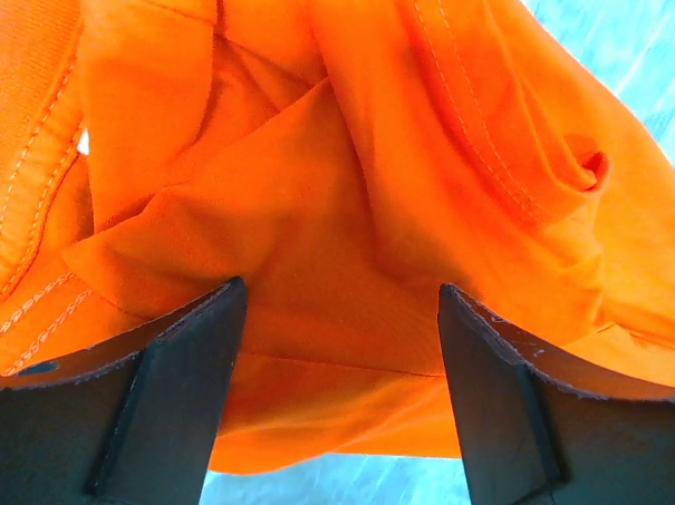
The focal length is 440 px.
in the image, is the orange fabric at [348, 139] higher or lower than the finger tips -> higher
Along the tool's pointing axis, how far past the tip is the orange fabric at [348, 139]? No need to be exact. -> 0.03 m
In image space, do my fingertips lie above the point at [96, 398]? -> yes
